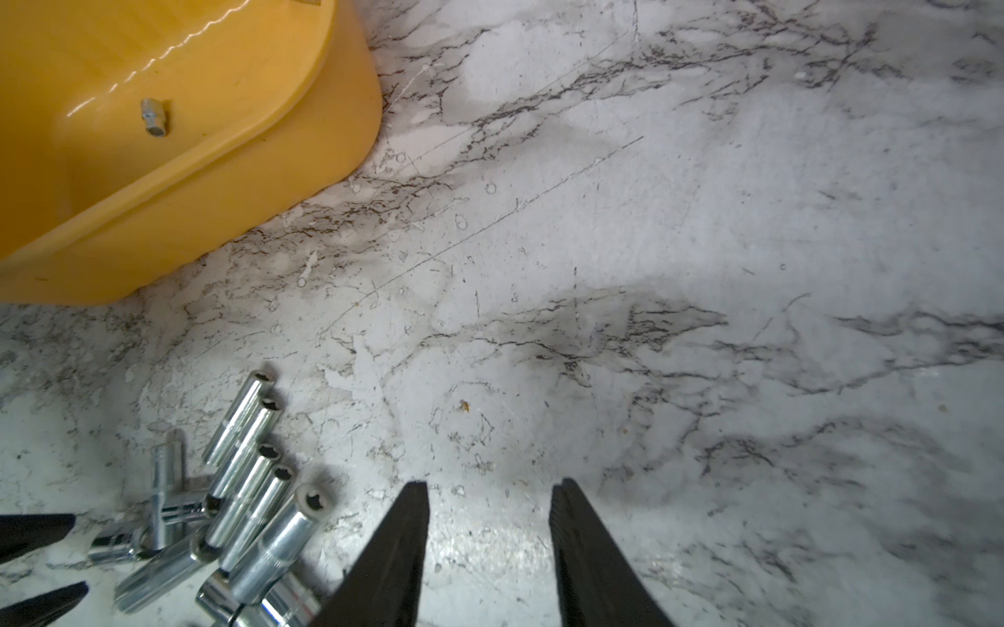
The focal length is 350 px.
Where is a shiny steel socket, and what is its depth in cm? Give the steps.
Pixel: (266, 560)
Endpoints: (262, 531), (295, 558)
Apparent size = √((295 − 262)² + (558 − 531)²) = 43 px
Real size ≈ 1.9 cm
Depth = focal length × real size ÷ apparent size = 350 × 1.9 ÷ 43 = 15.5 cm
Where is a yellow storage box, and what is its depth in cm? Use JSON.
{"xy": [255, 74], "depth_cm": 21.5}
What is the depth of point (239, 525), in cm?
16.8
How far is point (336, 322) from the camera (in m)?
0.185
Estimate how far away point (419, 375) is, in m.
0.173
